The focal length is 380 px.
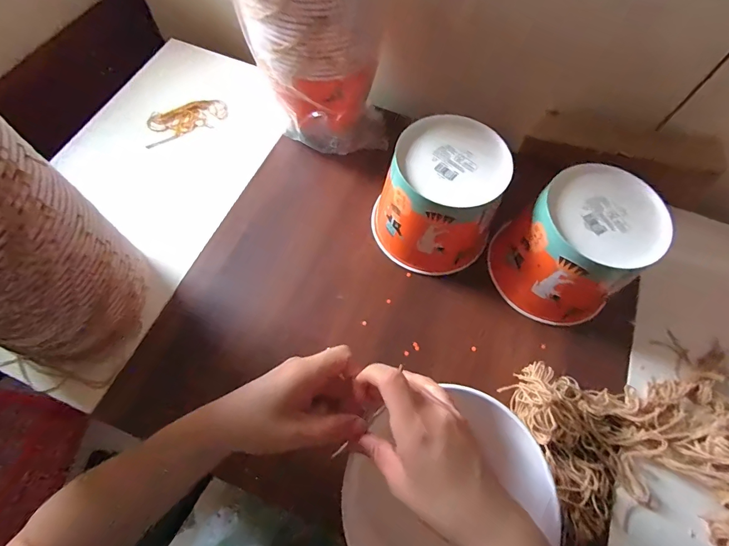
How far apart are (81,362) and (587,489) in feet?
1.862

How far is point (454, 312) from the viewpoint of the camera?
0.506 meters

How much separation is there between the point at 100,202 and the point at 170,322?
0.856ft

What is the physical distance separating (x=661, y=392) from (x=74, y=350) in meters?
0.675

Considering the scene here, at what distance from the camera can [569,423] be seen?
1.326 ft

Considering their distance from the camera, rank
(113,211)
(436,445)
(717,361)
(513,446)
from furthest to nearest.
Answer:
(113,211), (717,361), (513,446), (436,445)

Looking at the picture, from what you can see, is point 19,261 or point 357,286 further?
point 357,286

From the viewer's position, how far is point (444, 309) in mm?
507

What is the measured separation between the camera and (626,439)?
0.438m

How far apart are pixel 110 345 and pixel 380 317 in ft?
1.048

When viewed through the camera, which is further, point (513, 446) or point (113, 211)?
point (113, 211)

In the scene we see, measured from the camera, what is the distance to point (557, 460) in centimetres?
41.3

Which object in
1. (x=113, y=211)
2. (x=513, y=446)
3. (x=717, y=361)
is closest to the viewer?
(x=513, y=446)

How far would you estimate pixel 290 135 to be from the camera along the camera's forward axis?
0.605 metres

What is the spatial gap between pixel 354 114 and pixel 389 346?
0.327 metres

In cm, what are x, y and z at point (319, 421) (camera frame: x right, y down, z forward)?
(-3.2, 10.4, 26.8)

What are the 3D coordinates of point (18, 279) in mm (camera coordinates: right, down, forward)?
(-292, 6, 323)

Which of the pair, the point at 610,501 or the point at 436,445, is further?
the point at 610,501

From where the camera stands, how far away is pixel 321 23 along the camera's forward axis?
41.6 centimetres

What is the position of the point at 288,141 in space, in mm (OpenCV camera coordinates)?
(-120, -207, 603)

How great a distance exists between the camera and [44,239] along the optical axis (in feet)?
1.056

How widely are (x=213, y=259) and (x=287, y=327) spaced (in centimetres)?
14.3

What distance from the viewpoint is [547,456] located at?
403mm
